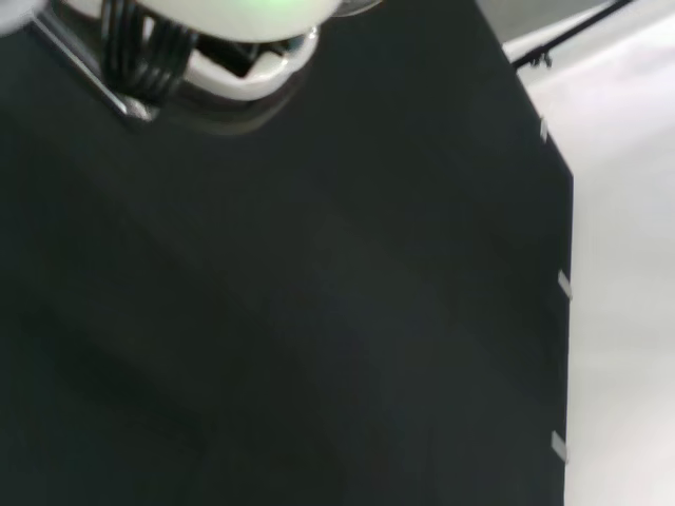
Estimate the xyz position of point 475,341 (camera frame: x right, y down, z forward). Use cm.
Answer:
(14.0, 9.1, 67.2)

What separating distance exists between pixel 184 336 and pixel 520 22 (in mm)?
1321

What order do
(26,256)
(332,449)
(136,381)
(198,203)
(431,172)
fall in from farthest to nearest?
(431,172), (332,449), (198,203), (136,381), (26,256)

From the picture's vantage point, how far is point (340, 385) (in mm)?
484

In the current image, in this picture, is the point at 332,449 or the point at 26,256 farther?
the point at 332,449

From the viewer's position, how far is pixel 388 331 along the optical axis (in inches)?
21.74

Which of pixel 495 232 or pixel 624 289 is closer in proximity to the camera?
pixel 495 232

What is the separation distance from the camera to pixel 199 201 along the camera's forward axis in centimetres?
41.7

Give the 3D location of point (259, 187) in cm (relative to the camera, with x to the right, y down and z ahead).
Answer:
(-5.8, -4.9, 46.5)

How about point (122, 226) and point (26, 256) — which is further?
point (122, 226)

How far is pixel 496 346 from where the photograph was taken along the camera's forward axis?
27.95 inches

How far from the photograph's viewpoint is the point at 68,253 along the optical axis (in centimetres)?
33.7

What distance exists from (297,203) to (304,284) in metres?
0.064

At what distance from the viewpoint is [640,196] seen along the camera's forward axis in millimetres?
979

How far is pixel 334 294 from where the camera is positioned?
0.505m

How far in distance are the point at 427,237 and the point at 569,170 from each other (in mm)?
534

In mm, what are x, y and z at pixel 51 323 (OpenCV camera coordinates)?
(-143, 34, 321)

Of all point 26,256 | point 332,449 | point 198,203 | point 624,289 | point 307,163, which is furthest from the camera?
point 624,289

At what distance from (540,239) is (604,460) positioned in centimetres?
29.6

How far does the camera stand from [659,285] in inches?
34.14

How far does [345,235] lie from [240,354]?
0.161 metres

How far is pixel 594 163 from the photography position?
107.3 cm

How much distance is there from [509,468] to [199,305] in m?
0.418
